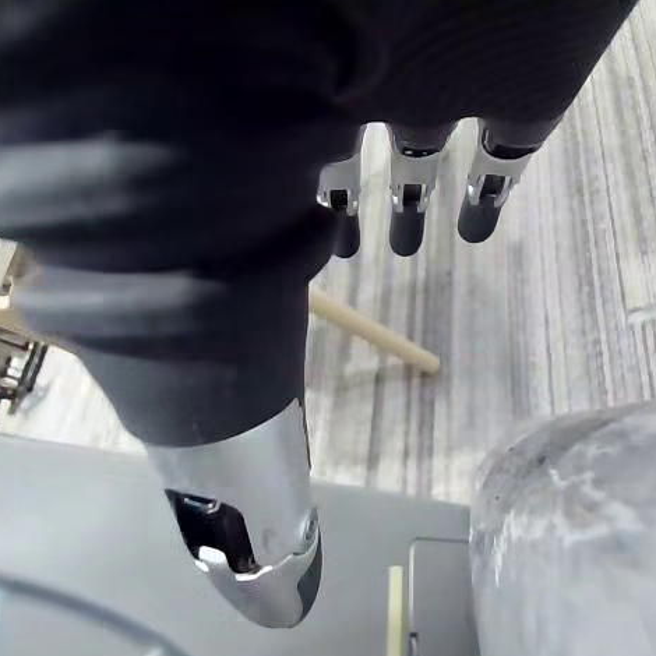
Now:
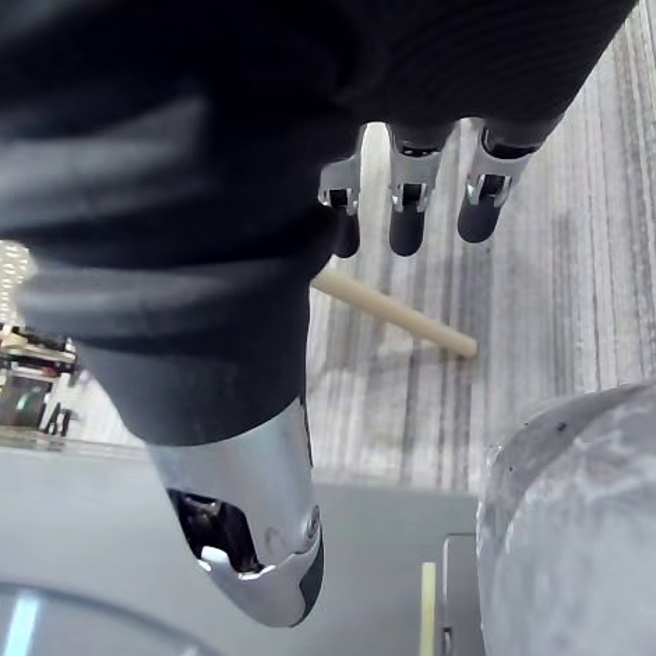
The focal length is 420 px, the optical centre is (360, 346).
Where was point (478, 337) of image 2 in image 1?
[440, 354]
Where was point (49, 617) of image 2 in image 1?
[7, 611]
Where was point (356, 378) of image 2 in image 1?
[322, 397]
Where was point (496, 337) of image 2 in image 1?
[457, 353]
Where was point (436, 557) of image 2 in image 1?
[403, 562]
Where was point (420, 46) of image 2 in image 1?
on the gripper
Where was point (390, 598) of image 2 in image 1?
[358, 601]
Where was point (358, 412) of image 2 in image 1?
[323, 430]
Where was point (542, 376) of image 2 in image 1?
[500, 389]
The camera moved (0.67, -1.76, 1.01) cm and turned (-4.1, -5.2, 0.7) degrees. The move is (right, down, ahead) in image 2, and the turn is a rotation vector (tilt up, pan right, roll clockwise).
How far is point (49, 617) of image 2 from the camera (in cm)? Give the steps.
Same point in image 1: (7, 611)
Lens distortion: small
With the camera's turn undone = (7, 611) rotated by (4.1, 5.2, -0.7) degrees = (82, 559)
Shift in y = 559 − 617 = -58 px
Pixels from centre = 559 − 346 = 213 px
Depth = (focal length × move down − pixels from centre × move ahead) / shift = (420 × (-1.76) − 213 × 1.01) / (-58) = (-739.2 − 215.13) / (-58) = -954.33 / (-58) = 16.5 cm
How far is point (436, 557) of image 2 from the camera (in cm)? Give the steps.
Same point in image 1: (403, 562)
Lens distortion: small
With the camera's turn undone = (403, 562) rotated by (4.1, 5.2, -0.7) degrees = (442, 527)
Shift in y = 527 − 557 = -30 px
Pixels from centre = 527 − 346 = 181 px
Depth = (focal length × move down − pixels from centre × move ahead) / shift = (420 × (-1.76) − 181 × 1.01) / (-30) = (-739.2 − 182.81) / (-30) = -922.01 / (-30) = 30.7 cm
